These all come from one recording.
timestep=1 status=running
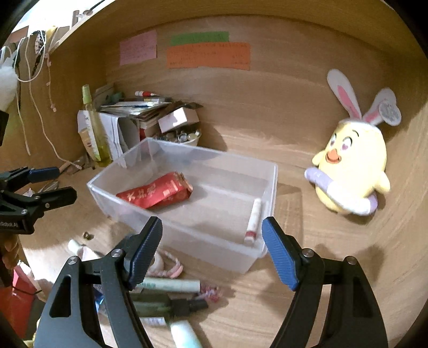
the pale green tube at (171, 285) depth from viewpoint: 158 mm
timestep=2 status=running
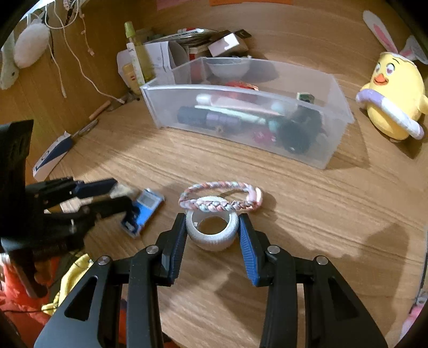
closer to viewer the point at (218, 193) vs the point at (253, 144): The point at (218, 193)
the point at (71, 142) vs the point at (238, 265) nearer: The point at (238, 265)
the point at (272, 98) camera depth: 129 mm
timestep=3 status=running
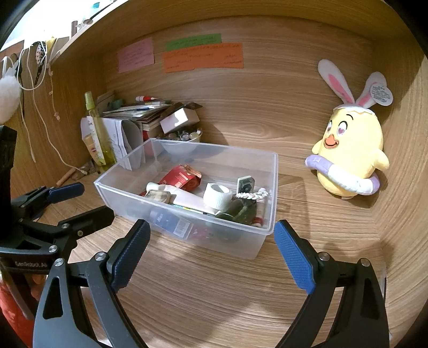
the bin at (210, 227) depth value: 167 mm
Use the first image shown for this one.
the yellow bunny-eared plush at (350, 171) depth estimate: 191 mm
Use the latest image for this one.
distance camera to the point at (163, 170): 365 mm
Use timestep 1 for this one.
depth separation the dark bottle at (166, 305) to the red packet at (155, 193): 146 mm
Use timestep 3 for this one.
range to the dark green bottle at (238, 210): 226 mm
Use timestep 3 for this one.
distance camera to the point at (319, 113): 299 mm
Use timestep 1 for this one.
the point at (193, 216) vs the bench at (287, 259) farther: The point at (193, 216)
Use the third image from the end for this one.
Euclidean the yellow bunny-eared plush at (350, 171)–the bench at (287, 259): 225 mm
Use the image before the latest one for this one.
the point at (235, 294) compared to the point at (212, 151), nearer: The point at (235, 294)
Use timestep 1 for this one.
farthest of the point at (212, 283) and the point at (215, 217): The point at (215, 217)
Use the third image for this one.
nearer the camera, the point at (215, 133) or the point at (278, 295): The point at (278, 295)
